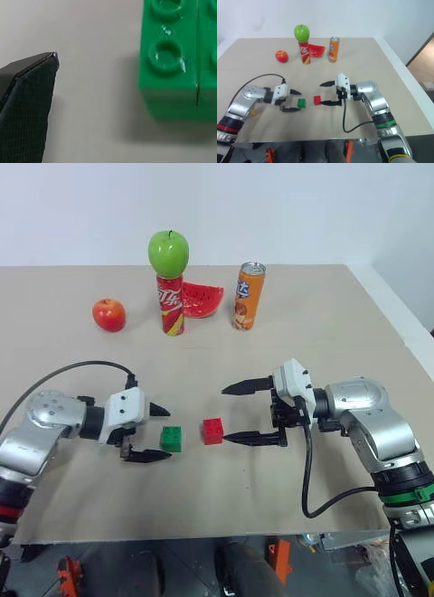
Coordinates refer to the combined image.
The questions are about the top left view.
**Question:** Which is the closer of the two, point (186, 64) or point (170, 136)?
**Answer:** point (186, 64)

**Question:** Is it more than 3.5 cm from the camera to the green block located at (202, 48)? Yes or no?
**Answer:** Yes

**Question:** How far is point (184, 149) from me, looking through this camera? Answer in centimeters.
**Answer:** 10.5

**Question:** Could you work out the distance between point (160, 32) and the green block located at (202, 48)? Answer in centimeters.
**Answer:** 1.3

